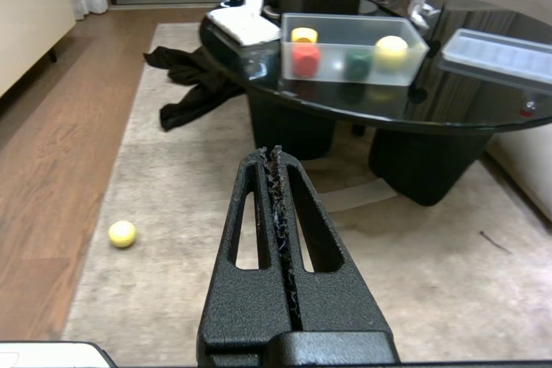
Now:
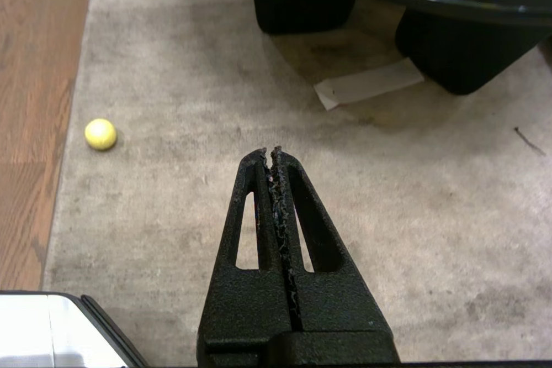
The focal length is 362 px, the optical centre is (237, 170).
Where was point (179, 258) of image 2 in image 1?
[183, 344]
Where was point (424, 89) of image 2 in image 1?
[398, 202]
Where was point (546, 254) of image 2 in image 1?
[533, 344]
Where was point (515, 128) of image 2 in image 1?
[480, 232]
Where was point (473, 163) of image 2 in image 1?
[449, 261]
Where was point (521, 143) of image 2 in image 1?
[489, 244]
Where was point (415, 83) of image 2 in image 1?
[389, 197]
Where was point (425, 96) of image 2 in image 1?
[399, 207]
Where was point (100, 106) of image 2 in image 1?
[123, 214]
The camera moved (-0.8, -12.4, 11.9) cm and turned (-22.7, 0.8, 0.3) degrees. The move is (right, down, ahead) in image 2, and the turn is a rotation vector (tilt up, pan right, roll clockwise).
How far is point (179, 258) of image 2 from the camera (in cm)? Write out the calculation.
In image 1: (183, 344)
Lens distortion: small
With the camera's turn undone = (183, 344) rotated by (22.7, -0.8, -0.3) degrees = (184, 189)
Shift in y = 189 - 258 = -69 px
Pixels from centre = 189 - 170 = 19 px
Depth = (focal length * move down - pixels from centre * move ahead) / shift = (362 * (-12.4) - 19 * 11.9) / (-69) = (-4488.8 - 226.1) / (-69) = -4714.9 / (-69) = 68.3 cm
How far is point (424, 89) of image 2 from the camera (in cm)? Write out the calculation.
In image 1: (398, 202)
Lens distortion: small
With the camera's turn undone = (398, 202) rotated by (22.7, -0.8, -0.3) degrees = (399, 54)
Shift in y = 54 - 89 = -35 px
Pixels from centre = 54 - 170 = -116 px
Depth = (focal length * move down - pixels from centre * move ahead) / shift = (362 * (-12.4) - (-116) * 11.9) / (-35) = (-4488.8 - (-1380.4)) / (-35) = -3108.4 / (-35) = 88.8 cm
